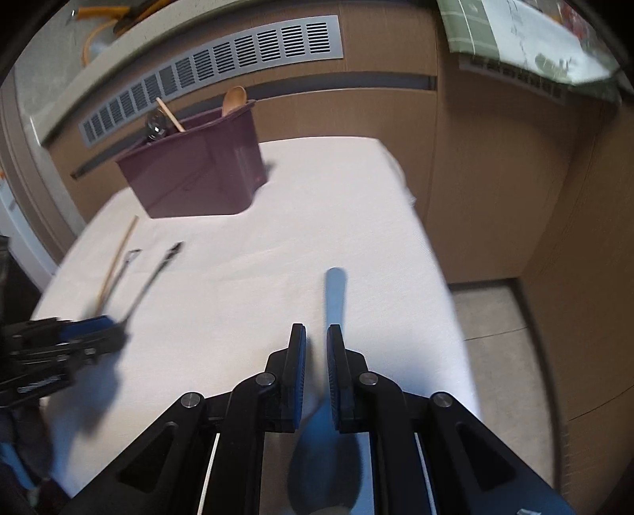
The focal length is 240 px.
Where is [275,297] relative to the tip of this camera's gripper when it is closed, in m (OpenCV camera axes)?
(-0.029, -0.016, 0.042)

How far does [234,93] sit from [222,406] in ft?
0.918

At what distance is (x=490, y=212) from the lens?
44.7cm

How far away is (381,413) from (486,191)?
21.05 inches

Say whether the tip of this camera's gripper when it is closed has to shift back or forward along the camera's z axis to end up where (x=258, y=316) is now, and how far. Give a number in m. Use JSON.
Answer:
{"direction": "forward", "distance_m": 0.032}

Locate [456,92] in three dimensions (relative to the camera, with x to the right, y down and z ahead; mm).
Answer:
(237, -295, 277)

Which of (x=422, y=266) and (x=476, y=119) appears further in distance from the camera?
(x=476, y=119)

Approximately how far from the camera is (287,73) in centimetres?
28.9

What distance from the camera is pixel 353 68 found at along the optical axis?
0.278m

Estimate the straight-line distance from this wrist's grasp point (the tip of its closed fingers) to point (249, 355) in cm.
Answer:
4.9

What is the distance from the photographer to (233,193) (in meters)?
0.234

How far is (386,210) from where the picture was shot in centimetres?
22.0

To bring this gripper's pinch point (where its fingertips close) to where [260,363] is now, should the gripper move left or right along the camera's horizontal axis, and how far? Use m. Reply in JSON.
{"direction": "left", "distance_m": 0.035}

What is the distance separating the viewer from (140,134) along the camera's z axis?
0.349m

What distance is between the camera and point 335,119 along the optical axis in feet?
1.138

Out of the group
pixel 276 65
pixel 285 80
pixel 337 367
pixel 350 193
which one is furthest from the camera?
pixel 285 80

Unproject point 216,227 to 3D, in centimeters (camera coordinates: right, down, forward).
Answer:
(-10.4, -4.4, 24.0)

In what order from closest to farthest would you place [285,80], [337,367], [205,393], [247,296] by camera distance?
[337,367] → [205,393] → [247,296] → [285,80]

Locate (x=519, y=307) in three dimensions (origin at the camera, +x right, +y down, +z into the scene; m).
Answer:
(0.729, 0.139, 0.638)

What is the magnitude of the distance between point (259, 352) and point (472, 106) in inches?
18.87

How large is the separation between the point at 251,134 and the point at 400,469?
0.287m

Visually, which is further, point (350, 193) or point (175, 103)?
point (175, 103)

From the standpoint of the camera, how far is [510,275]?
0.606 m

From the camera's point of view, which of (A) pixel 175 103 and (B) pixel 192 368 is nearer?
(B) pixel 192 368

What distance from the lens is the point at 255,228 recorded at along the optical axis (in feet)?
0.749

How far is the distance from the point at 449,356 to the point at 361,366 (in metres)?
0.074

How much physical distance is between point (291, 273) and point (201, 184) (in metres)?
0.144
